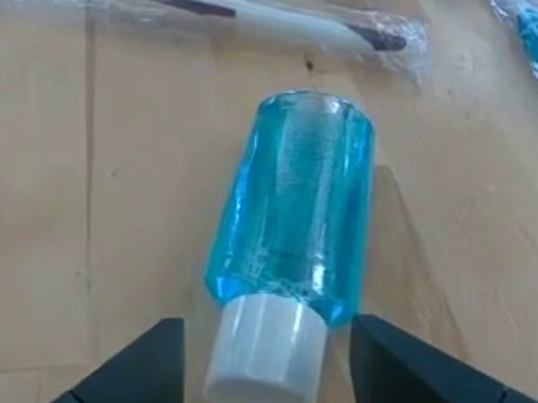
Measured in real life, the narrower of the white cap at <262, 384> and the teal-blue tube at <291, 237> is the white cap.
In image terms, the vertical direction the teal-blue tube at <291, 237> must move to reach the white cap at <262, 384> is down.
